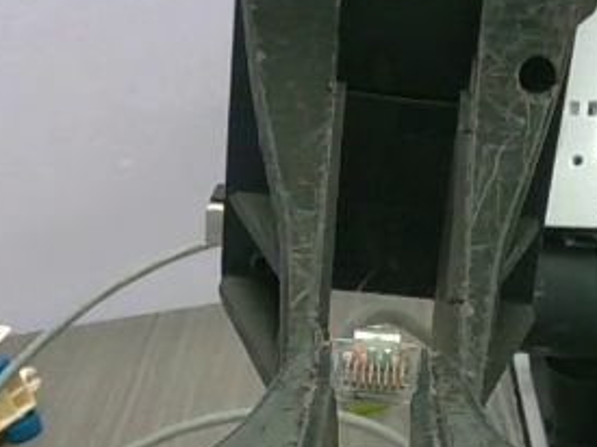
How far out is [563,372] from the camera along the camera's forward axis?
520 mm

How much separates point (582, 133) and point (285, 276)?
356 millimetres

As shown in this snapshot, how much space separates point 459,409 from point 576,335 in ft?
1.29

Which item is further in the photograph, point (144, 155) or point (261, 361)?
point (144, 155)

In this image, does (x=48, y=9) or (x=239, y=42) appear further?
(x=48, y=9)

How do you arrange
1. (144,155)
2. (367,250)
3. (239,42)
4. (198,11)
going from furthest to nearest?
1. (144,155)
2. (198,11)
3. (367,250)
4. (239,42)

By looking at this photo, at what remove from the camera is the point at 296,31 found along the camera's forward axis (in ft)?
0.61

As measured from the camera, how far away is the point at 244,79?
20.3cm

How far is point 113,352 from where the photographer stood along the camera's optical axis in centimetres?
80.5

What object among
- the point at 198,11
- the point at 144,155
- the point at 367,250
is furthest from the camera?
the point at 144,155

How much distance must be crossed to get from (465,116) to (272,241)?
0.160 feet

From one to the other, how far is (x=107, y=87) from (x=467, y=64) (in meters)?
0.64

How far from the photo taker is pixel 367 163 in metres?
0.21

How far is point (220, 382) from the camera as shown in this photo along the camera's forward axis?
72.3cm

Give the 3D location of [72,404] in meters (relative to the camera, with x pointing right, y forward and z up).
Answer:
(-0.174, 0.747, -0.142)

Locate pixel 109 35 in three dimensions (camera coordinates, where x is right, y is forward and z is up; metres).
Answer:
(-0.151, 0.784, 0.152)

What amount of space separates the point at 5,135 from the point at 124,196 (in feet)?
0.36

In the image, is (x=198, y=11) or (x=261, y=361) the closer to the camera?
(x=261, y=361)

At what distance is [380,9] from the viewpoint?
0.656 feet

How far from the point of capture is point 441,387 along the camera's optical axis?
0.395 ft

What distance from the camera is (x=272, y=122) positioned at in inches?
7.30

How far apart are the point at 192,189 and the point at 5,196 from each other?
0.17 meters

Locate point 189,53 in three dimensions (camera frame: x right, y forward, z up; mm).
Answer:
(-87, 783, 139)
